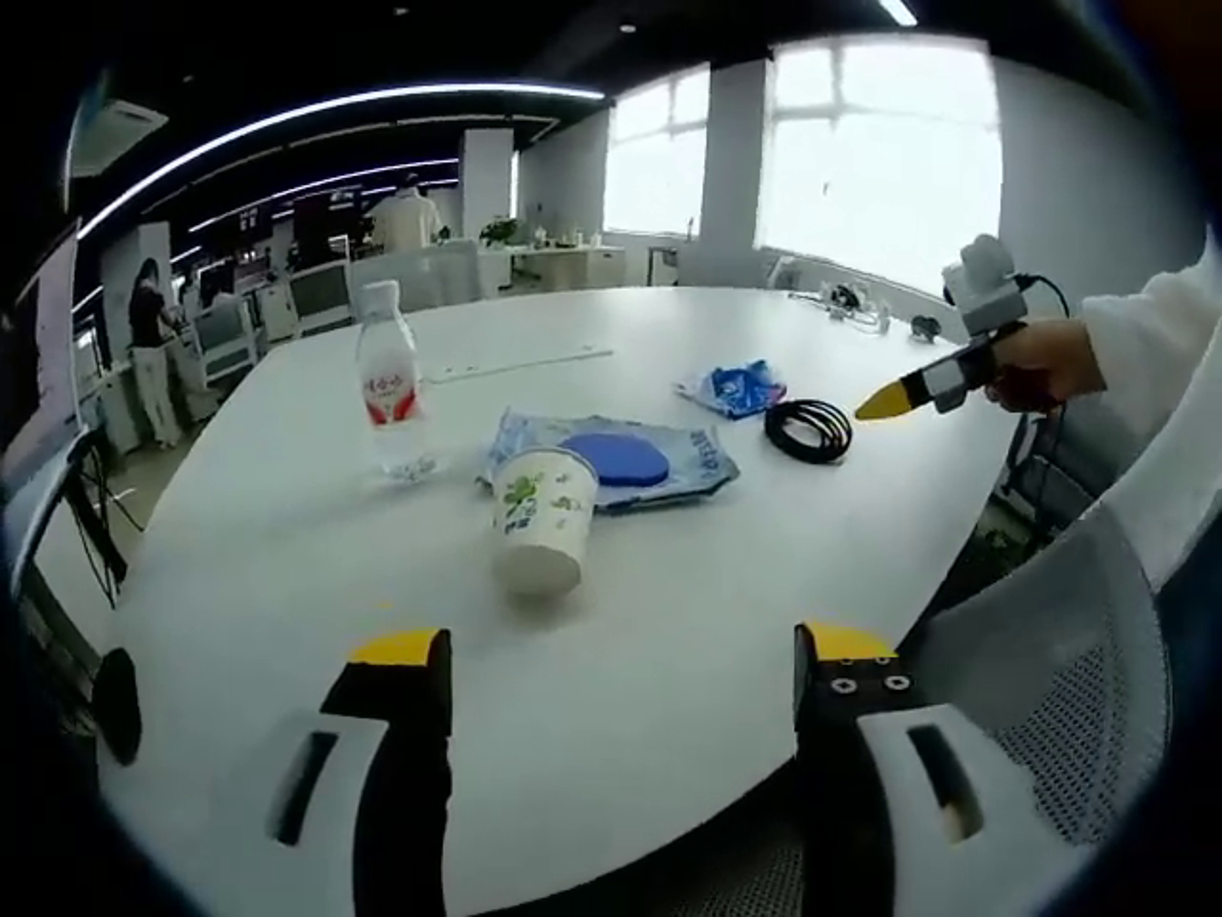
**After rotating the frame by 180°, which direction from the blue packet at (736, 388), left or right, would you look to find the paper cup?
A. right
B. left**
A. right

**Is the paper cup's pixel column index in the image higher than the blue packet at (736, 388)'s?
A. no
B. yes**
A. no

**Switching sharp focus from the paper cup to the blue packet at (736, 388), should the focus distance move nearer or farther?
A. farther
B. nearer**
A. farther

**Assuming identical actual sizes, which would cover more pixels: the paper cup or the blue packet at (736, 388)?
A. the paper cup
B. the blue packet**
A. the paper cup

